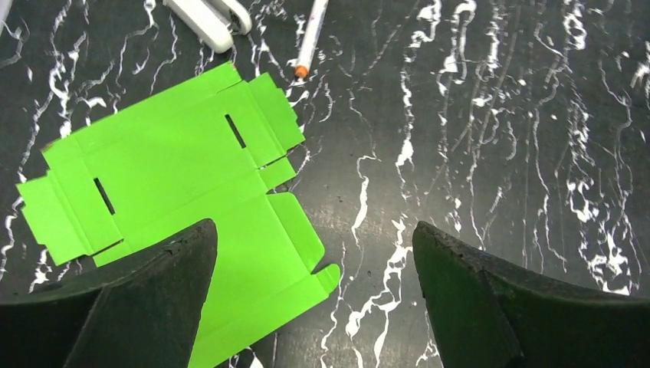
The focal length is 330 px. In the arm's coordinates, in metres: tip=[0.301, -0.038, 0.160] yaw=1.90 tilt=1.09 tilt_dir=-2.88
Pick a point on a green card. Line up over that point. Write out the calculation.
Green card: pixel (177, 162)
Spot straight below the gripper: (295, 241)
Gap right in the image ≈ -0.105 m
Gap up in the image ≈ 0.067 m
Image right, in the arm's axes = (cos(yaw), sin(yaw)) = (cos(1.90), sin(1.90)) = (-0.323, 0.946)
Image up, in the arm's axes = (-sin(yaw), cos(yaw)) = (-0.946, -0.323)
Move = gap right * image right + gap up * image up = -0.105 * (-0.323, 0.946) + 0.067 * (-0.946, -0.323) = (-0.029, -0.121) m
New position = tip + move = (0.301, -0.038) + (-0.029, -0.121) = (0.272, -0.159) m
Distance to move = sqrt((-0.029)^2 + (-0.121)^2) = 0.124 m
Already lined up (within 0.02 m)? 0.124 >= 0.02, so no
